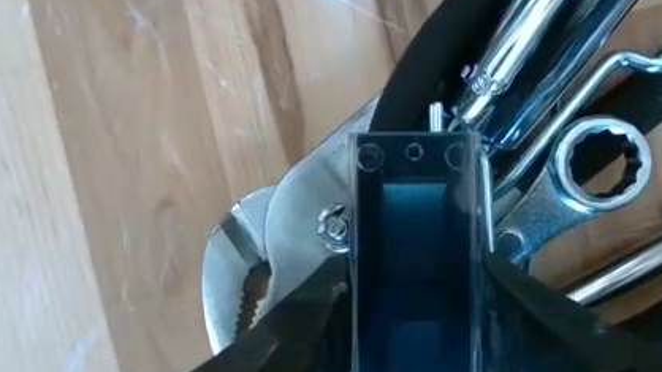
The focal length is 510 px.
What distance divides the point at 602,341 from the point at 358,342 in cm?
4.3

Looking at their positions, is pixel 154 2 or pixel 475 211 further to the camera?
pixel 154 2

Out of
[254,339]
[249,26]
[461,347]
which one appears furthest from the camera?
[249,26]

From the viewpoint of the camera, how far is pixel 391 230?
9.4 centimetres

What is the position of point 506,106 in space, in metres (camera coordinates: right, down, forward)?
(0.036, -0.016, 0.102)

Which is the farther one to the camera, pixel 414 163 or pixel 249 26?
pixel 249 26

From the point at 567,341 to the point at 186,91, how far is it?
0.108 m

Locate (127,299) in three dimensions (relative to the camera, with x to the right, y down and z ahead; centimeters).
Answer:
(-5.4, 3.1, 14.1)

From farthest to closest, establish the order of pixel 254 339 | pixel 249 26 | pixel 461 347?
pixel 249 26, pixel 461 347, pixel 254 339

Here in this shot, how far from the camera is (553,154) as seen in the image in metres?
0.104

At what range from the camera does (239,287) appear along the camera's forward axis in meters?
0.129

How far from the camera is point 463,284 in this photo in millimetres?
92

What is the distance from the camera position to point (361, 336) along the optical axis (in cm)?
9.3

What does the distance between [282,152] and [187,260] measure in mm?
38

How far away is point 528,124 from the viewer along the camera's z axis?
104mm

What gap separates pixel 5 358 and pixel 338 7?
132 mm

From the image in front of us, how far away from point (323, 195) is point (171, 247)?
0.048 metres

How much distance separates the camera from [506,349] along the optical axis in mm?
88

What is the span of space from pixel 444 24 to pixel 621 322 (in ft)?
0.268

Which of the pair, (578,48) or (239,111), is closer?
(578,48)

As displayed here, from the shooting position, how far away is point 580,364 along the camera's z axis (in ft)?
0.203

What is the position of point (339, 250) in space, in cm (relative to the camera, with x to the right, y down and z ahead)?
(0.2, 1.4, 11.4)

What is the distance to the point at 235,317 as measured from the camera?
129 millimetres
